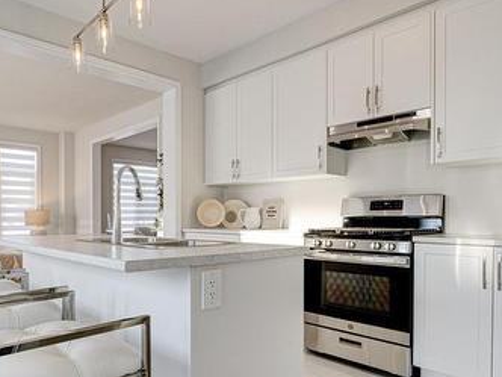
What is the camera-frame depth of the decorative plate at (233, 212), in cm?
407.8
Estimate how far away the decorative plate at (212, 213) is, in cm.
397.5
